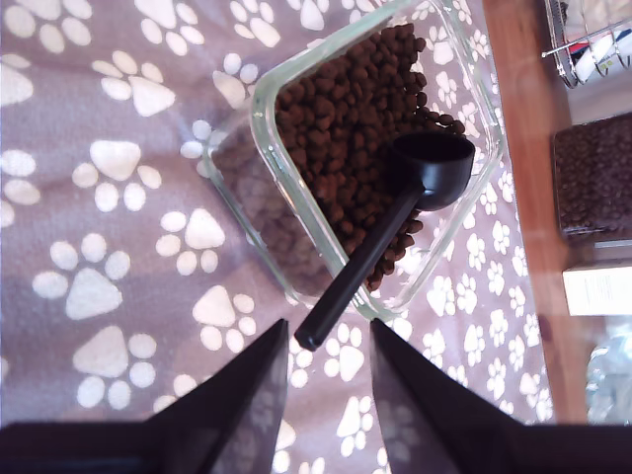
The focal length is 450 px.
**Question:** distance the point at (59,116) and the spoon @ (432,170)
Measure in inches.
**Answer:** ~6.4 in

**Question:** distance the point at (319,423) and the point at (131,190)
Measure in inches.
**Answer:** ~6.0 in

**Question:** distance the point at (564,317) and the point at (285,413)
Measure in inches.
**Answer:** ~16.5 in

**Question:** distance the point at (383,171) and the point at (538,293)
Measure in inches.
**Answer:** ~12.6 in

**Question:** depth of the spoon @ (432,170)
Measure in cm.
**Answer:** ~22.2 cm

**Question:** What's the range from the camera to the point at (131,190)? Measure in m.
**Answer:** ~0.185 m

